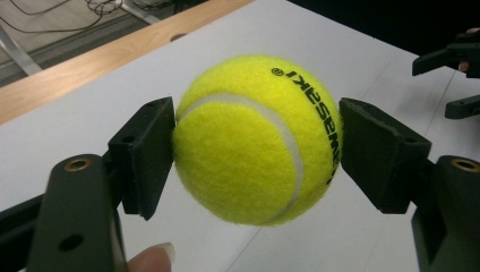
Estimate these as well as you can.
Operator: Could you tell me the width of the tennis ball?
Robot: 6.6 centimetres
Operator: Work out how far the tennis ball is from the camera's viewpoint.
Robot: 8.2 centimetres
